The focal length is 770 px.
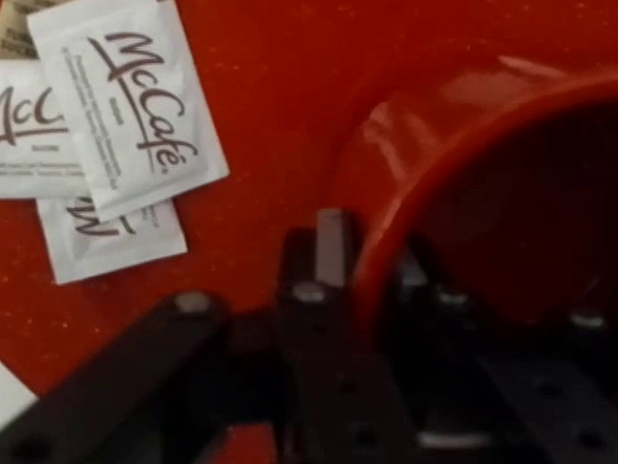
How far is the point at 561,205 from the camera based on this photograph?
0.222 m

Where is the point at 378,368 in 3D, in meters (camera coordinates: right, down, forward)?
(0.009, 0.018, 0.106)

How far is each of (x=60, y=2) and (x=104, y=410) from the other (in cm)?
14.9

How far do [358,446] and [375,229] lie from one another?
0.182 ft

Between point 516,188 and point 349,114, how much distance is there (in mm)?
50

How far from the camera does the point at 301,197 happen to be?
0.769 feet

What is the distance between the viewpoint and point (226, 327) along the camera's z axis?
0.387ft

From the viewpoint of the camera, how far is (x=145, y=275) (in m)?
0.243

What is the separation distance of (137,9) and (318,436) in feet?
0.507

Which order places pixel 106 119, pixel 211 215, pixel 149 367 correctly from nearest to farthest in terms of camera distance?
pixel 149 367 < pixel 106 119 < pixel 211 215

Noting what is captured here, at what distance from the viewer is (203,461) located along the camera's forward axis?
126 millimetres

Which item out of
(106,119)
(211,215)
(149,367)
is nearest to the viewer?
(149,367)

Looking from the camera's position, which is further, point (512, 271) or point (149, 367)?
point (512, 271)

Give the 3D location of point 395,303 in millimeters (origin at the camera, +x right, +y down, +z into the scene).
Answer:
(15, 13, 142)

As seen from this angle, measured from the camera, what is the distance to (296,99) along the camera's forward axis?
0.735 feet

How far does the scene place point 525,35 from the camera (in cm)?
21.6

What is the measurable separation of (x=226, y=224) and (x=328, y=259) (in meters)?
0.095

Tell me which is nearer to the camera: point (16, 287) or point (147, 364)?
point (147, 364)

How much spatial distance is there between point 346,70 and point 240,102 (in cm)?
3.2

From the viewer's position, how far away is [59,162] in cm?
22.2

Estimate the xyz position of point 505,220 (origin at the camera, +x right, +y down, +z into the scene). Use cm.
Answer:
(5.3, -0.3, 22.3)

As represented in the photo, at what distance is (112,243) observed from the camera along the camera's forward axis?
235 mm

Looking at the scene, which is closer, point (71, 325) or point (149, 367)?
point (149, 367)
